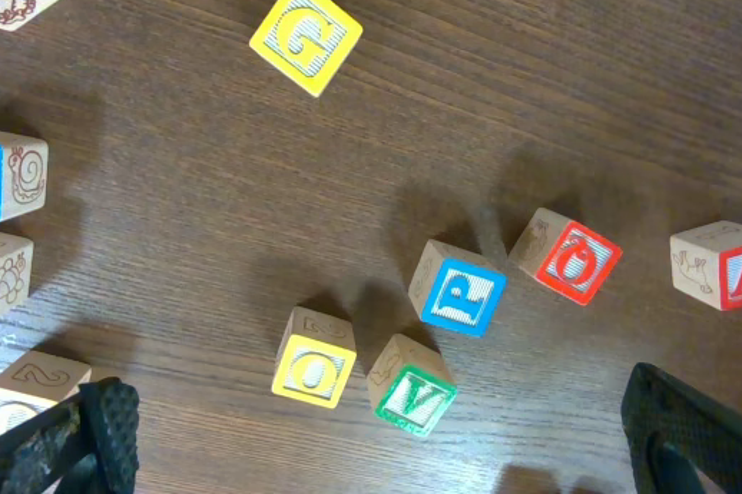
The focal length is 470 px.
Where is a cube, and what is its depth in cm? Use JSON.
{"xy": [305, 36], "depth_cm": 16.8}
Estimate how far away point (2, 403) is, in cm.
19.4
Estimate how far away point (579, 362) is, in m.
0.250
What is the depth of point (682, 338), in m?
0.252
